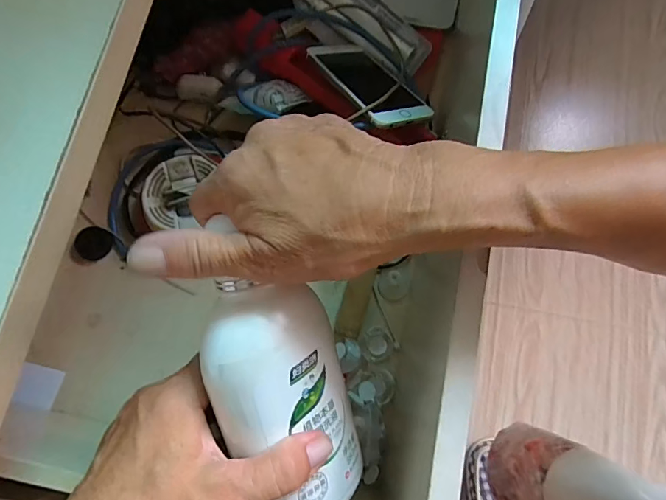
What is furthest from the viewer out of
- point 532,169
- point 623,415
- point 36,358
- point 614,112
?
point 614,112

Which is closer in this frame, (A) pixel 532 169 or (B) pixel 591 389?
(A) pixel 532 169

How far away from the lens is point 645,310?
1.729 feet

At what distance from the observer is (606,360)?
20.35 inches

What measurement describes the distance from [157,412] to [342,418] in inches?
3.92

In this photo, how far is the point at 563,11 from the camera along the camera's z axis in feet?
2.183

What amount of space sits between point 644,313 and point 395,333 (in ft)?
1.123

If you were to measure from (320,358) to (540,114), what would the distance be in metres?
0.545

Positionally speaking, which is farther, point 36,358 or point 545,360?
point 545,360

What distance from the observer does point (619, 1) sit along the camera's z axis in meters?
0.665

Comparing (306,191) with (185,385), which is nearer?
(306,191)

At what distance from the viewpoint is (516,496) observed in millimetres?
291

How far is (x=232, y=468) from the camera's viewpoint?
0.203 metres

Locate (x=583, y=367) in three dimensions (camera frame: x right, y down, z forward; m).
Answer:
(0.299, 0.140, 0.515)

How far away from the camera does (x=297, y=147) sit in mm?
194

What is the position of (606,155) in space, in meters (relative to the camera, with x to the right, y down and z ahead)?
(0.115, -0.040, 0.182)

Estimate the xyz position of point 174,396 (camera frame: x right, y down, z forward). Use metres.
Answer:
(-0.079, 0.072, 0.214)

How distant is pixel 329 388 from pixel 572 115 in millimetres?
564

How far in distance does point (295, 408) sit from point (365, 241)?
9.9 cm

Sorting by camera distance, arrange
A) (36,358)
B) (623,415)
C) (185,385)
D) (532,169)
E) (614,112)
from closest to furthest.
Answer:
1. (532,169)
2. (185,385)
3. (36,358)
4. (623,415)
5. (614,112)

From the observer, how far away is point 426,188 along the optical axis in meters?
0.177

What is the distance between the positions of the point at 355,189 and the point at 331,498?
0.173 m

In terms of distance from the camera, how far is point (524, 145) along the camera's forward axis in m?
0.602
